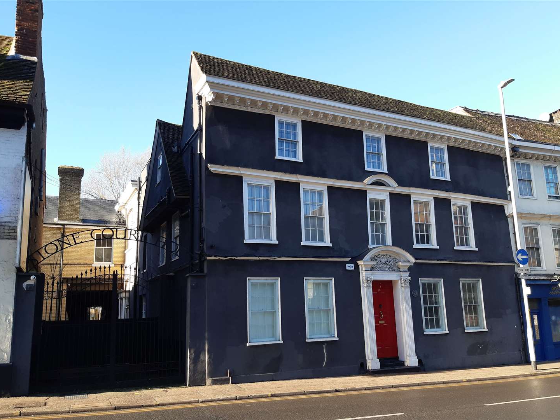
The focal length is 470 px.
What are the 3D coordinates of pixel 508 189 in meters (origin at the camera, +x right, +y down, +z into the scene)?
(10.47, -0.92, 21.56)

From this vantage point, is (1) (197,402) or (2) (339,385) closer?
(1) (197,402)

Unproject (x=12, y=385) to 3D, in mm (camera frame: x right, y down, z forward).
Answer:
(-6722, 4399, 11910)

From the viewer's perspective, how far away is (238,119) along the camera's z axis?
52.8ft

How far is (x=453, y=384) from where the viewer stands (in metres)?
14.7

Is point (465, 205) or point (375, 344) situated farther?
point (465, 205)

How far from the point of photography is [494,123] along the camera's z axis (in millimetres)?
24542

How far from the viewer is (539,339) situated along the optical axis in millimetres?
20852

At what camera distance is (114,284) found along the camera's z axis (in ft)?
44.6

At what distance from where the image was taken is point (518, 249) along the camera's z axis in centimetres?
1831

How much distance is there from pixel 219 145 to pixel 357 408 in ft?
30.1

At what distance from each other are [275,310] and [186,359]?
3193 millimetres

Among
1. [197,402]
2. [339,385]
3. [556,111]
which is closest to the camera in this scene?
[197,402]

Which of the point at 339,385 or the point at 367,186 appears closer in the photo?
the point at 339,385

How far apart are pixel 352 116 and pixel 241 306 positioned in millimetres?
8252

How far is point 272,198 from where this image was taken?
636 inches

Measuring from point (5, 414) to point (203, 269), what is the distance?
6.36 meters

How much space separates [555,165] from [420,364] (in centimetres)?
1289

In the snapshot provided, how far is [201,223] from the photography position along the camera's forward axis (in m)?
15.2

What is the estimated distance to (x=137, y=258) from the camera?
72.9ft

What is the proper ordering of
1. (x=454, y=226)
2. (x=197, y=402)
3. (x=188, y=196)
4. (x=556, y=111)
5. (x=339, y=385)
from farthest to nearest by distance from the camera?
(x=556, y=111), (x=454, y=226), (x=188, y=196), (x=339, y=385), (x=197, y=402)

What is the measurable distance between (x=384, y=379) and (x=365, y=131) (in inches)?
363

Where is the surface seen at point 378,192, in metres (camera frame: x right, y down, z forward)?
(3.84, -0.67, 18.28)
